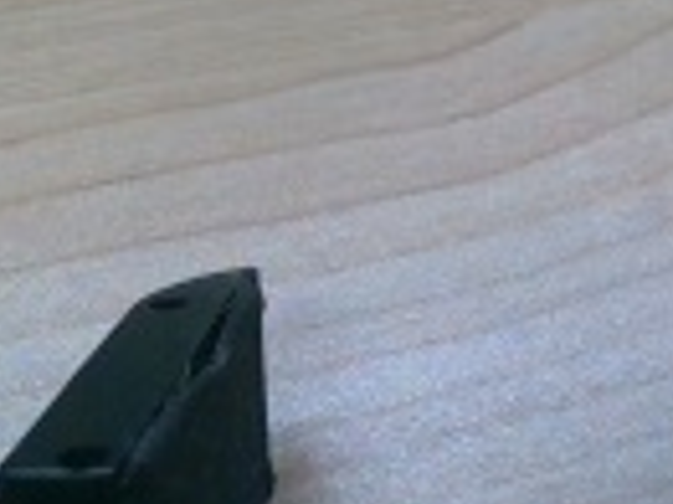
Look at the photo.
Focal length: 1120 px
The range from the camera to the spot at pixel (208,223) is 0.13 meters.
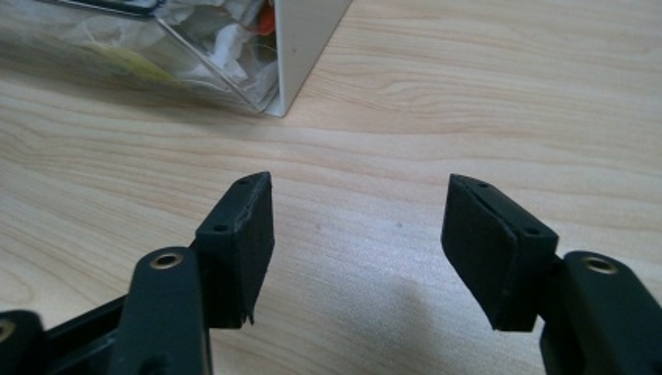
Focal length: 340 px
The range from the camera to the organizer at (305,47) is 0.17 meters.
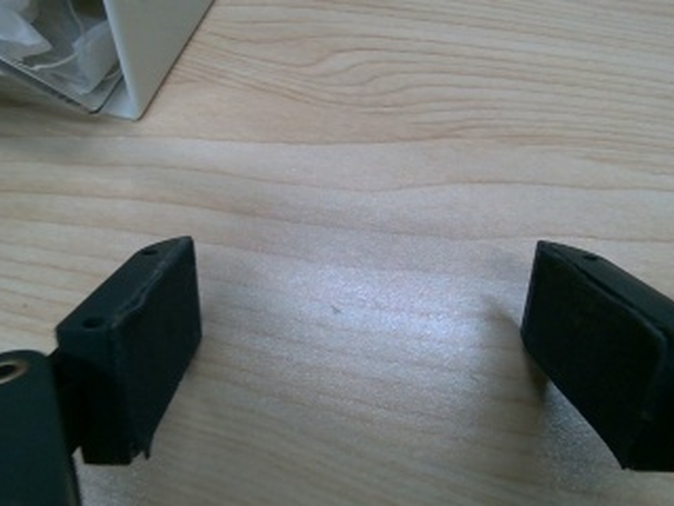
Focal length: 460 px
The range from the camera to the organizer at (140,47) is 0.12 meters.
